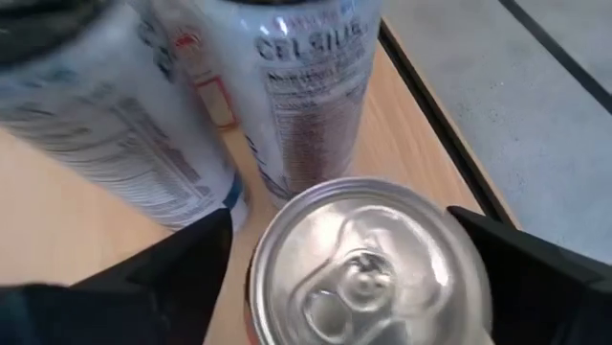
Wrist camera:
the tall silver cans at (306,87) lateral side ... left
